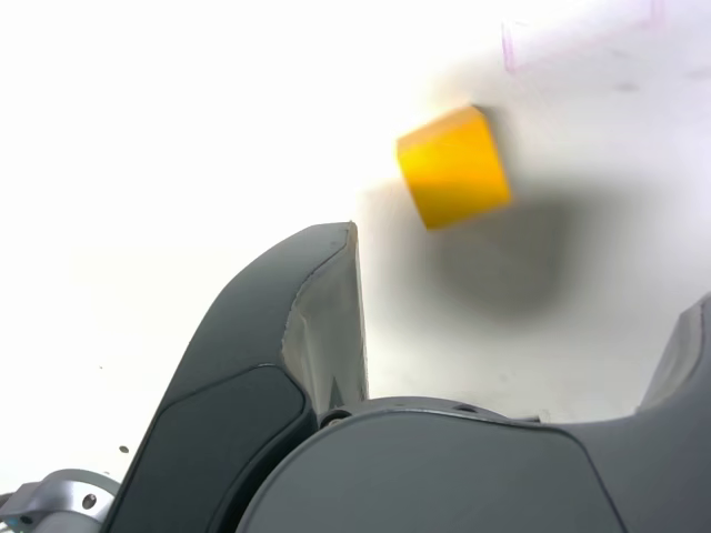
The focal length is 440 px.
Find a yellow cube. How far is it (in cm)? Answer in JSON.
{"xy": [450, 166], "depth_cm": 18.3}
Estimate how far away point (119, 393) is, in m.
0.331
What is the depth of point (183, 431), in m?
0.066
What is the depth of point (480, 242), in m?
0.241
